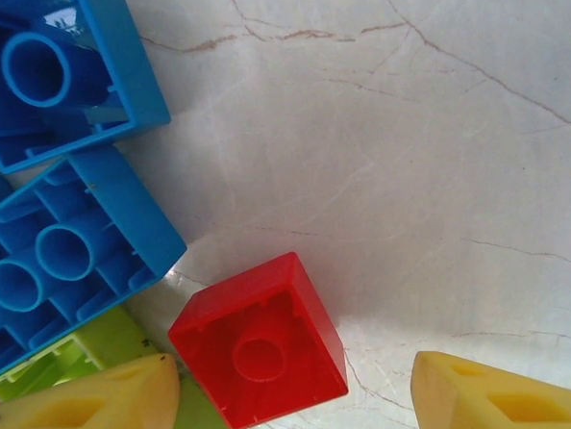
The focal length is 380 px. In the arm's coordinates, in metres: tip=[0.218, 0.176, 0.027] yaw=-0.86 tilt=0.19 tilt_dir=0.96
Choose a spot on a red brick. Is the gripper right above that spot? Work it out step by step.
Red brick: pixel (259, 340)
Where the gripper would land: (293, 372)
Error right in the picture ≈ -0.007 m
Error up in the picture ≈ 0.012 m
Picture right, in the arm's axes = (cos(yaw), sin(yaw)) = (cos(-0.86), sin(-0.86)) = (0.652, -0.758)
Picture up, in the arm's axes = (-sin(yaw), cos(yaw)) = (0.758, 0.652)
Move = error right * picture right + error up * picture up = -0.007 * (0.652, -0.758) + 0.012 * (0.758, 0.652) = (0.005, 0.013) m
Target = tip + move = (0.218, 0.176) + (0.005, 0.013) = (0.223, 0.189) m
Distance to move = sqrt(0.005^2 + 0.013^2) = 0.014 m
Lined up (within 0.02 m)? 0.014 < 0.02, so yes
